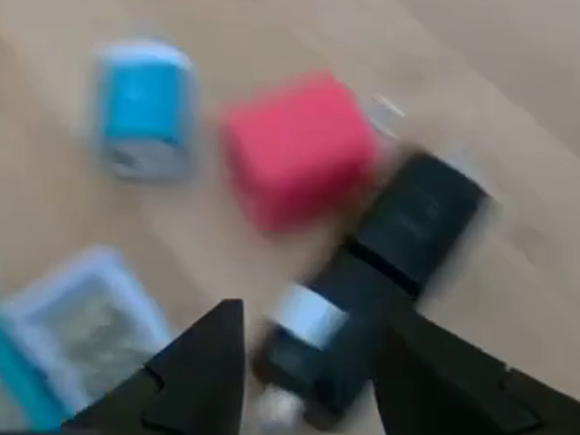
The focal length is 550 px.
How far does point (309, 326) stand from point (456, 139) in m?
0.107

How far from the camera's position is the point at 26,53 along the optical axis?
202mm

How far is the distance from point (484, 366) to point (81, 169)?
0.497 feet

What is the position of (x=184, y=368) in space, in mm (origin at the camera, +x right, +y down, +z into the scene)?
(-14, 20, 73)

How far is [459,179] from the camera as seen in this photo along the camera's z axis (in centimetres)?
16.5

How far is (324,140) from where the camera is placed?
16.4cm

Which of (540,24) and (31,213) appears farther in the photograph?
(540,24)

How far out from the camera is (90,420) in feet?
0.191

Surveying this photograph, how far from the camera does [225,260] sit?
17.8 centimetres

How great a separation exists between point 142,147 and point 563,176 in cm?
15.3

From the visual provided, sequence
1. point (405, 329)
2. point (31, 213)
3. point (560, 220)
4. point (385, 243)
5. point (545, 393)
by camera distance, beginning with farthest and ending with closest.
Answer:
point (560, 220), point (31, 213), point (385, 243), point (405, 329), point (545, 393)

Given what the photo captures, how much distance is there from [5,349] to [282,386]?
0.250ft

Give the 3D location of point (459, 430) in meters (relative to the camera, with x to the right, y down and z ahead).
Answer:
(0.021, 0.027, 0.070)

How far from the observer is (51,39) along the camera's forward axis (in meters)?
0.206

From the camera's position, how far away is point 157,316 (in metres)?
0.167

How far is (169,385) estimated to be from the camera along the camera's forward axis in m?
0.068

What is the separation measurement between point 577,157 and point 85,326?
7.29 inches

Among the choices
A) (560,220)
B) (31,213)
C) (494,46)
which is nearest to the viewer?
(31,213)

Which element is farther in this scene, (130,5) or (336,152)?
(130,5)

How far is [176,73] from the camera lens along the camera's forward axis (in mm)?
174

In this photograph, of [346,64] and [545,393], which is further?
[346,64]

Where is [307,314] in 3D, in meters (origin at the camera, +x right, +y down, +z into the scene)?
(0.004, 0.025, 0.140)
